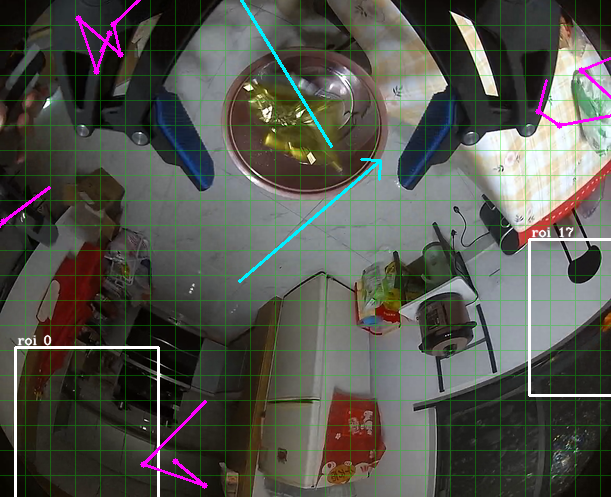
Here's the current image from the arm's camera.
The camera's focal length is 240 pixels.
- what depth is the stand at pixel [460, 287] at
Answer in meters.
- Approximately 1.0 m.
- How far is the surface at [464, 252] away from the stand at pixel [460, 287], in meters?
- Approximately 0.5 m.
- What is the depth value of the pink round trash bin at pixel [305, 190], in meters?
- Approximately 0.4 m.
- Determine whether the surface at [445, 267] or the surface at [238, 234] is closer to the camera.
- The surface at [445, 267].
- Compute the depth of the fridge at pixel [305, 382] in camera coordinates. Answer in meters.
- Approximately 1.1 m.
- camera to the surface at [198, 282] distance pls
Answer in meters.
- Approximately 1.9 m.
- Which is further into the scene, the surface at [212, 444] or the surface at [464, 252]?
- The surface at [212, 444].
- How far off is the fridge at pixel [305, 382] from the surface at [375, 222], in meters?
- Approximately 1.0 m.
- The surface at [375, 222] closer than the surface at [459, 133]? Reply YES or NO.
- NO.
